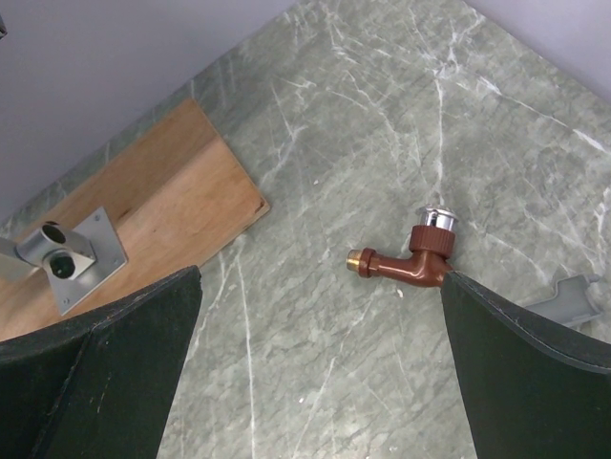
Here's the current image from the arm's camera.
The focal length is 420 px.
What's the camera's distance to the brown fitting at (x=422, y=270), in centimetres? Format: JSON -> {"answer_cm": 34.8}
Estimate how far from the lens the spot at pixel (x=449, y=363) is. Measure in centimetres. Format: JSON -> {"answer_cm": 33.3}
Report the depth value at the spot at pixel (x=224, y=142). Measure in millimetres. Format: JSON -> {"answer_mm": 507}
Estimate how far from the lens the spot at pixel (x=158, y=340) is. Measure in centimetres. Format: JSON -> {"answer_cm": 11.9}
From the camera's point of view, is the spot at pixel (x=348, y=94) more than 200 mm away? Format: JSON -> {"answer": true}
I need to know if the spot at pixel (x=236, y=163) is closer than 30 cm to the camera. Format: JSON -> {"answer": false}
